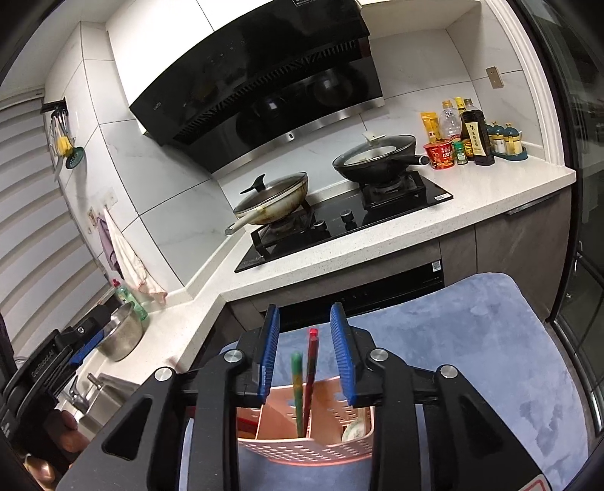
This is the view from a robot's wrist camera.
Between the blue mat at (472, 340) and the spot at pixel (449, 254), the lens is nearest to the blue mat at (472, 340).
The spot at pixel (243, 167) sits 109.6 centimetres from the camera.
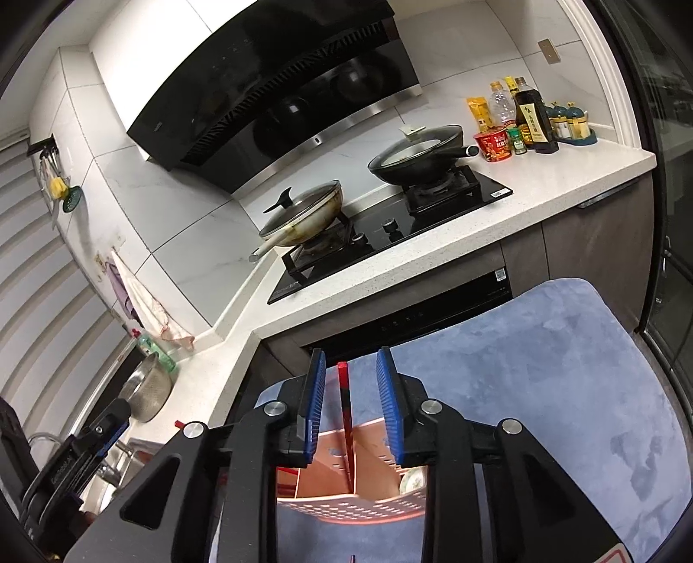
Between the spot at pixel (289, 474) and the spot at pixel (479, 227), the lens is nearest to the spot at pixel (289, 474).
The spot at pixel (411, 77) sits 69.4 centimetres from the camera.
